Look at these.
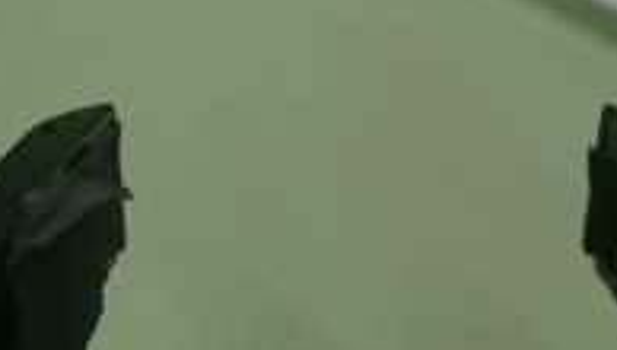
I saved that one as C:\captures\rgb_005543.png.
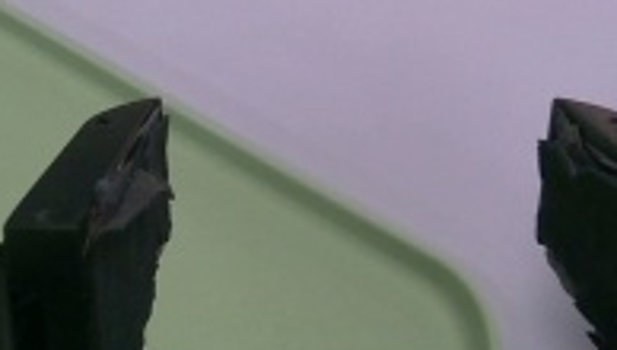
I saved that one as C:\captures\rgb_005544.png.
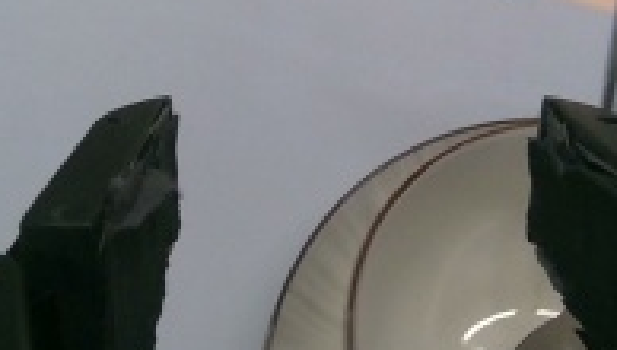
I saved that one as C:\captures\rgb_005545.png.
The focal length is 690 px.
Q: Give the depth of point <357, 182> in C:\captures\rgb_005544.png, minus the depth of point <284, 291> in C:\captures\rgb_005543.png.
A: 8.0 cm
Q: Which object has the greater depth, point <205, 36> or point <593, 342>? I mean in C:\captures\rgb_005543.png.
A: point <205, 36>
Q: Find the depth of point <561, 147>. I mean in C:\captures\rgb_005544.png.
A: 9.6 cm
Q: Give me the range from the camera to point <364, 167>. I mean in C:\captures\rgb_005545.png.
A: 26.3 cm
